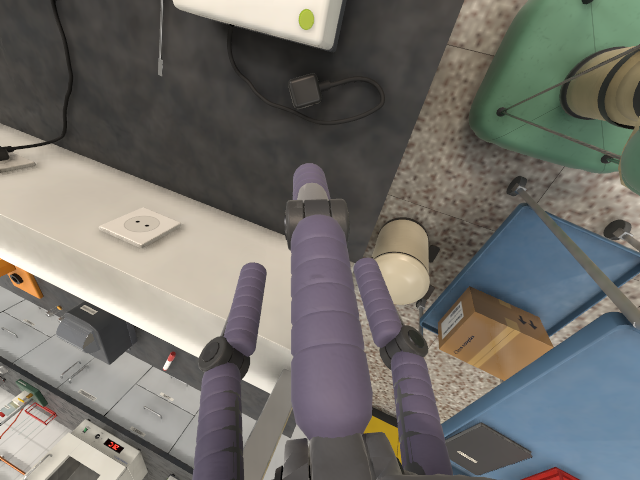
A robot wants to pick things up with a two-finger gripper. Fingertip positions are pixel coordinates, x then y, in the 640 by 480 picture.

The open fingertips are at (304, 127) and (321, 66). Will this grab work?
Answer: Yes

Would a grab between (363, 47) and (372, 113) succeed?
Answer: No

